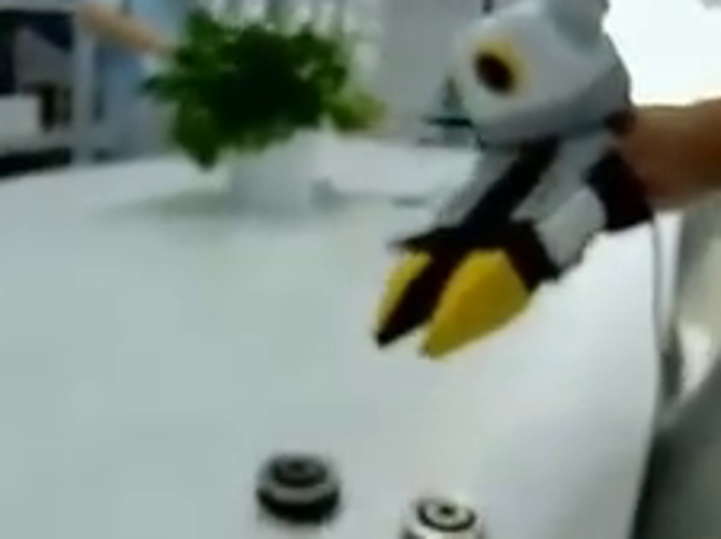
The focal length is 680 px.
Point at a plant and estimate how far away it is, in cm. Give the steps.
Position in the image: (245, 88)
Opposite edges: (160, 99), (347, 53)
Size in pixels = √((347 − 160)² + (99 − 53)²) = 193 px
True size ≈ 28.8 cm
Distance from the camera = focal length × true size ÷ size in pixels = 680 × 28.8 ÷ 193 = 101.5 cm
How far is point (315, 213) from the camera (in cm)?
104.9
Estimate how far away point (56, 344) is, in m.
0.521
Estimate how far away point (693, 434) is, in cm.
38.2
